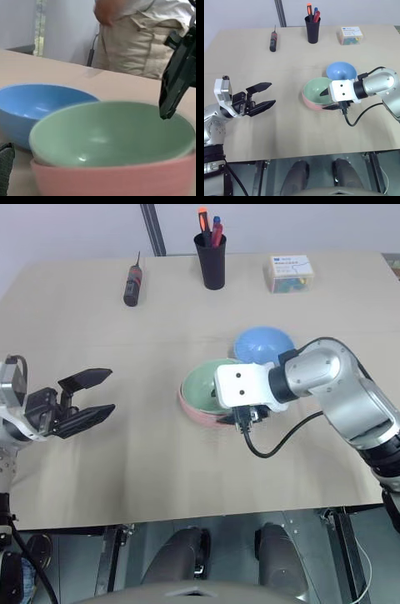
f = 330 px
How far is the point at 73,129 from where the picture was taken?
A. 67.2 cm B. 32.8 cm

B

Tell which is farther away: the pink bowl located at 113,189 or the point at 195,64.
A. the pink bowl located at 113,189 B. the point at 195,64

B

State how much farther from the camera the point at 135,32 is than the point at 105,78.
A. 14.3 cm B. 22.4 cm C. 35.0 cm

A

